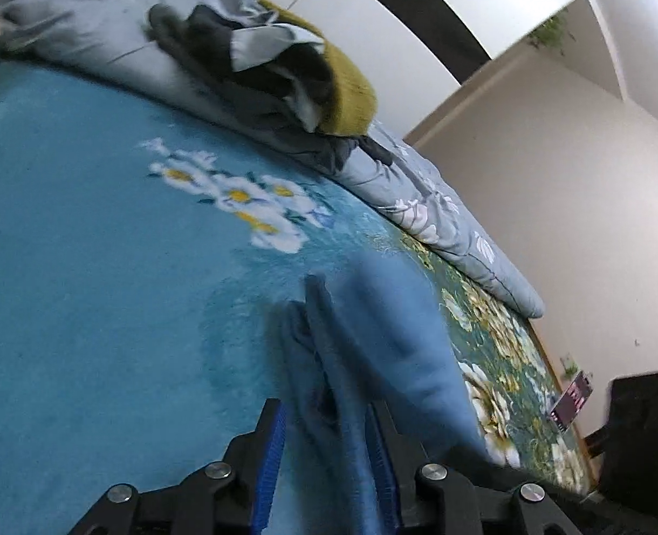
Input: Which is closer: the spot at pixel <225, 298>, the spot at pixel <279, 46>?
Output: spot at pixel <225, 298>
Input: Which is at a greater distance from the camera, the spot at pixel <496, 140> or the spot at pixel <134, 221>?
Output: spot at pixel <496, 140>
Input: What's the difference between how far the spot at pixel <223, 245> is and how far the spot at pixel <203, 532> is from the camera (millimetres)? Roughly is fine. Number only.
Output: 206
